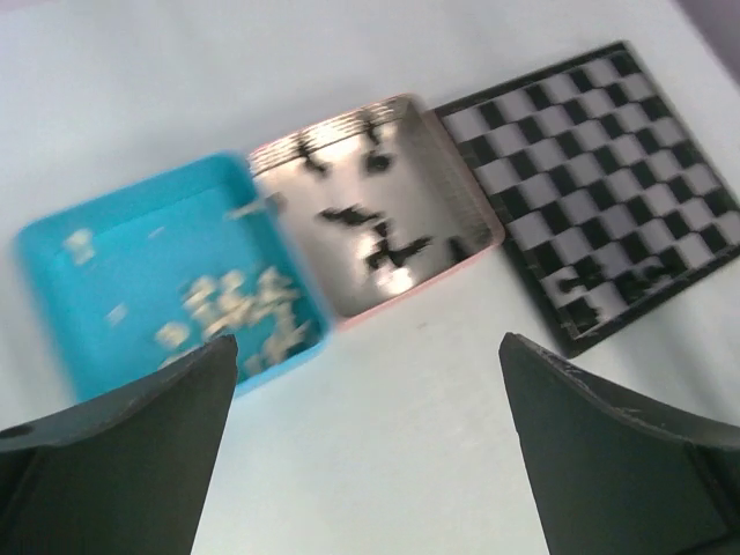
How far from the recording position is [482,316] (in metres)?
0.432

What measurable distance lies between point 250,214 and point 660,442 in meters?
0.397

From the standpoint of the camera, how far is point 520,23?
0.535 meters

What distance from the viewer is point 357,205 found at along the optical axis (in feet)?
1.443

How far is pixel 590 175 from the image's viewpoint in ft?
1.564

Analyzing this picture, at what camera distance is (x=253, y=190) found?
15.82 inches

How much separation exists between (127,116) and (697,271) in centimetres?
59.5

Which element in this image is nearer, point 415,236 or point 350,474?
point 350,474

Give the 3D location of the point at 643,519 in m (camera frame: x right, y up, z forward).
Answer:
(0.042, -0.038, 0.070)

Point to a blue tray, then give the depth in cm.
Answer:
[140, 260], 39.3 cm

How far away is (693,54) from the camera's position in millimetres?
567

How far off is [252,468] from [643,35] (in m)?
0.666

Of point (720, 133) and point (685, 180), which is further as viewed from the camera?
point (720, 133)

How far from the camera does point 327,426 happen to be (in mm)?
384

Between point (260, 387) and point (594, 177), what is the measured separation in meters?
0.398

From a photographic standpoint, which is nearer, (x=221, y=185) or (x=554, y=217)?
(x=221, y=185)

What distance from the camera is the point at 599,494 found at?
8.3 centimetres

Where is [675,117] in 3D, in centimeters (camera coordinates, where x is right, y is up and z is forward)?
(35.0, 19.0, 51.9)
